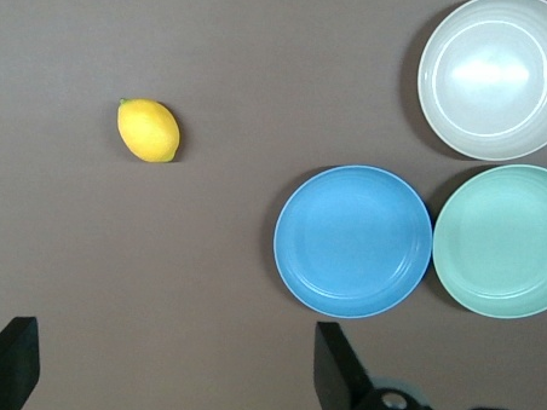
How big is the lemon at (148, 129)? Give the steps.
True size ≈ 7.0 cm
Edge pixels: (148, 99), (148, 161)
Apparent size = 161 - 99 = 62 px
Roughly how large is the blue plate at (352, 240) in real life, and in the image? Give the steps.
True size ≈ 19.6 cm
Edge pixels: (274, 241), (431, 241)
Apparent size = 431 - 274 = 157 px
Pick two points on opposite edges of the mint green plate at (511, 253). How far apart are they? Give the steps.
True size ≈ 19.6 cm
Edge pixels: (511, 166), (511, 317)
Apparent size = 317 - 166 = 151 px
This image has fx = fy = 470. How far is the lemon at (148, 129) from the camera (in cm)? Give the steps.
Depth = focal length × true size / apparent size = 470 × 7.0 / 62 = 53.1 cm
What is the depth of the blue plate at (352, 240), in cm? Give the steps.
Depth = focal length × true size / apparent size = 470 × 19.6 / 157 = 58.7 cm
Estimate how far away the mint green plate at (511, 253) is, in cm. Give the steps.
Depth = focal length × true size / apparent size = 470 × 19.6 / 151 = 61.0 cm
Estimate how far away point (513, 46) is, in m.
0.563
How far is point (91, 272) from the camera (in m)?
0.629
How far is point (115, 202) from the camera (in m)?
0.616
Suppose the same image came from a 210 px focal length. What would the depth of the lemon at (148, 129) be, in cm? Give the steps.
Depth = focal length × true size / apparent size = 210 × 7.0 / 62 = 23.7 cm
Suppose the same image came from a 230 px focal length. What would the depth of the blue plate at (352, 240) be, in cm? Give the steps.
Depth = focal length × true size / apparent size = 230 × 19.6 / 157 = 28.7 cm
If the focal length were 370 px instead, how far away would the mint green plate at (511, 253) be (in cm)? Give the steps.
Depth = focal length × true size / apparent size = 370 × 19.6 / 151 = 48.0 cm
